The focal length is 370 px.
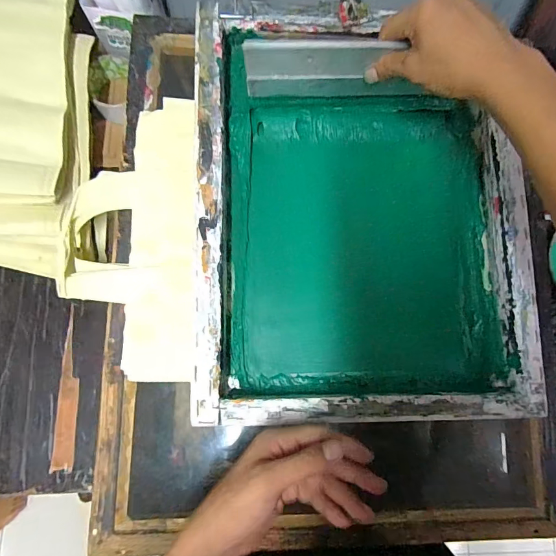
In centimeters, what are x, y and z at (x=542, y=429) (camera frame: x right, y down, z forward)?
(29.6, 17.0, 38.5)

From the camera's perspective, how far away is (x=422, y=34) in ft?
0.977

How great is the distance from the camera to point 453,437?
0.440 metres

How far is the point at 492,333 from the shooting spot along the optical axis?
39.0cm

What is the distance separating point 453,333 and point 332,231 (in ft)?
0.580

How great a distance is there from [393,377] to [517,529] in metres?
0.213

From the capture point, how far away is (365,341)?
0.402 meters

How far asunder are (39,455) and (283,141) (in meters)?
0.530

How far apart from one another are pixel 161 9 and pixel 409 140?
416 millimetres

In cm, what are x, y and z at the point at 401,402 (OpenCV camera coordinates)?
(12.3, 12.2, 35.3)

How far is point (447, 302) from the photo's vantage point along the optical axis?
40.1cm

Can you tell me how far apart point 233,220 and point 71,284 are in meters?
0.196

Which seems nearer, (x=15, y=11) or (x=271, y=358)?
(x=271, y=358)

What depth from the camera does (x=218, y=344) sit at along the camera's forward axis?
36.0 cm

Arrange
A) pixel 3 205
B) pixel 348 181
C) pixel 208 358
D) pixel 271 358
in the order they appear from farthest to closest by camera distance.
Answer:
pixel 3 205
pixel 348 181
pixel 271 358
pixel 208 358

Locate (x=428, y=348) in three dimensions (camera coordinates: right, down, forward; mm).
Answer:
(168, 79, 396)

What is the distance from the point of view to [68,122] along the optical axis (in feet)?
1.792

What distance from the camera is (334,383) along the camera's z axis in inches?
15.16

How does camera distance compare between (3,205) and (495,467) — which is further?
(3,205)

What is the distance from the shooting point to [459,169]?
1.371 ft

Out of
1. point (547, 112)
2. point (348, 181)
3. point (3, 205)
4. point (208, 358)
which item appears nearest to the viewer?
point (547, 112)

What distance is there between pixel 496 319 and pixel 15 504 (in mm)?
1528

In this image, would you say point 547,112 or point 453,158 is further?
point 453,158
